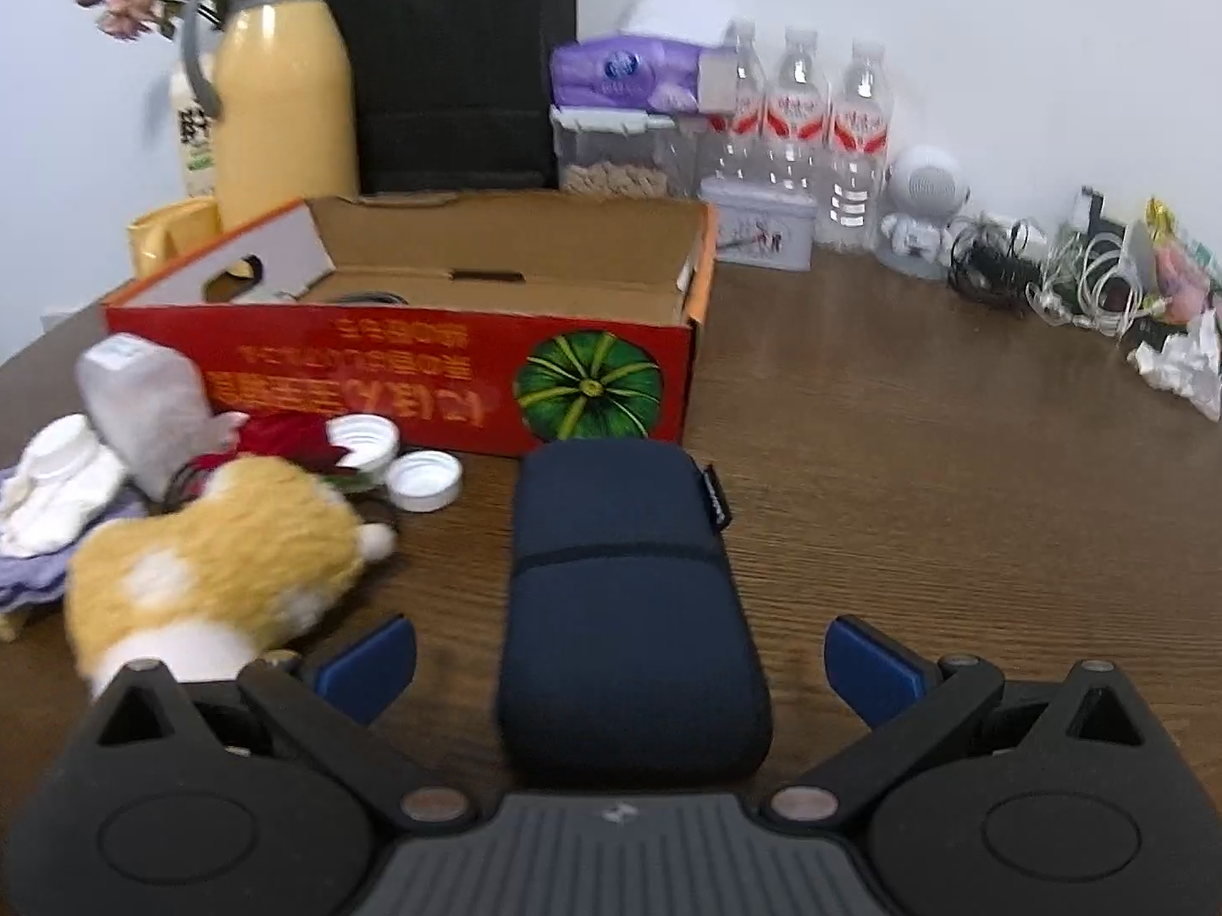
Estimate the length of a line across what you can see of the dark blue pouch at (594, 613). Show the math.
Real size ≈ 6.9 cm
Endpoints: (506, 613), (743, 613)
Size in the image = 743 - 506 = 237 px
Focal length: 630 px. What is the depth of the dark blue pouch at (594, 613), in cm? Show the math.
Distance from the camera = focal length · real size / size in the image = 630 · 6.9 / 237 = 18.3 cm
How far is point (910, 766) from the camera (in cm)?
6.2
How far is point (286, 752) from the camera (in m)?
0.068
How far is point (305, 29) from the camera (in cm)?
38.3
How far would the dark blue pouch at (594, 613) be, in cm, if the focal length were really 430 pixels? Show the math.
Distance from the camera = focal length · real size / size in the image = 430 · 6.9 / 237 = 12.5 cm
